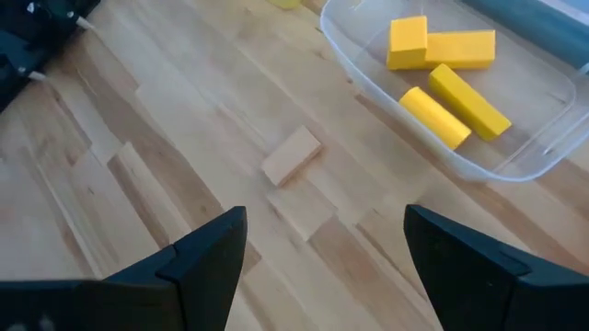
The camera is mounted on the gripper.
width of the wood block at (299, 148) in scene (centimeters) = 2.9
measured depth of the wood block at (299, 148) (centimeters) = 29.7
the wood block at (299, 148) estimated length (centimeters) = 6.0
